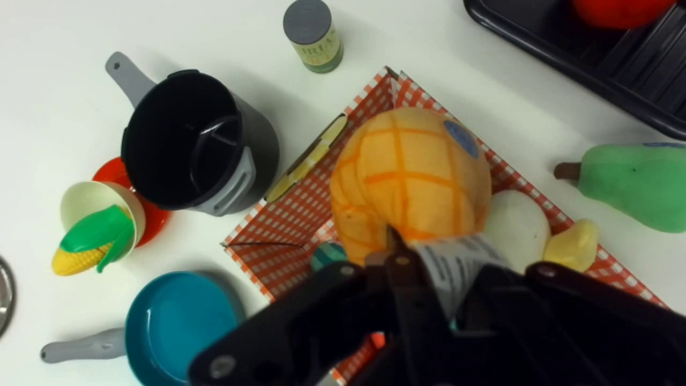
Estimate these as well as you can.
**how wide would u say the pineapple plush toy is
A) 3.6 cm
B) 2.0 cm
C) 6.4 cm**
C)

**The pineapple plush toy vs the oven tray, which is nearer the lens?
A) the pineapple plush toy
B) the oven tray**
A)

